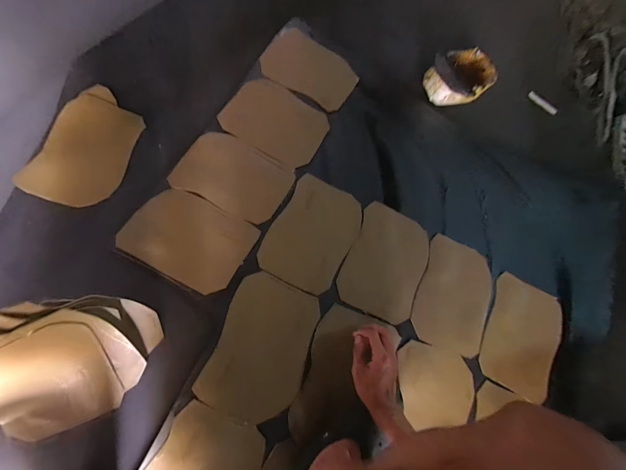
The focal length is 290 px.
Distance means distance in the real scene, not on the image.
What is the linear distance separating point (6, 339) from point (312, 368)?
442mm

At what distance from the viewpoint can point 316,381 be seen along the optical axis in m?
0.559

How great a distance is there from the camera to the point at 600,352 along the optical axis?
53.9cm

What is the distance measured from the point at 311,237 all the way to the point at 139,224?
0.346 m

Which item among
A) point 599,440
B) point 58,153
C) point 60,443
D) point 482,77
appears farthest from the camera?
point 482,77

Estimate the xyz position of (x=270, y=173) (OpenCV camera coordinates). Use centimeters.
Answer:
(-9.9, -14.3, 68.2)

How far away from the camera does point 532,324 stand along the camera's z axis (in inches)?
26.84

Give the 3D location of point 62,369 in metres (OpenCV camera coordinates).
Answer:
(-0.400, 0.215, 0.469)

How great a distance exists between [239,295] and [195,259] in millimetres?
114

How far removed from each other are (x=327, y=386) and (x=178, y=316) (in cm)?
30.5

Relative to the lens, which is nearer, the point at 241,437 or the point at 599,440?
the point at 599,440

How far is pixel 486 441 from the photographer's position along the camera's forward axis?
0.267 metres

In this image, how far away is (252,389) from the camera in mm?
528

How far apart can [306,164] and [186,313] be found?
0.411 metres

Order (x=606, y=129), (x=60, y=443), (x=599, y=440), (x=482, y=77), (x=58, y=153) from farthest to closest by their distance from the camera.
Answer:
(x=606, y=129) > (x=482, y=77) > (x=58, y=153) > (x=60, y=443) > (x=599, y=440)

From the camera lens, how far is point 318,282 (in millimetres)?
609

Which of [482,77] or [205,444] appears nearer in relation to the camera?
[205,444]

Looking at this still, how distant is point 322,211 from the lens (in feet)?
2.109

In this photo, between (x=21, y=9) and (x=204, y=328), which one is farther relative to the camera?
(x=21, y=9)

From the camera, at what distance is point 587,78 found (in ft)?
3.846

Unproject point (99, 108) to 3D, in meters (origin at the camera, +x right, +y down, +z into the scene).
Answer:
(-0.466, -0.277, 0.642)

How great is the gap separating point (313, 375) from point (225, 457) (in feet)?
0.640

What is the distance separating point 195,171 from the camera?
63.3cm
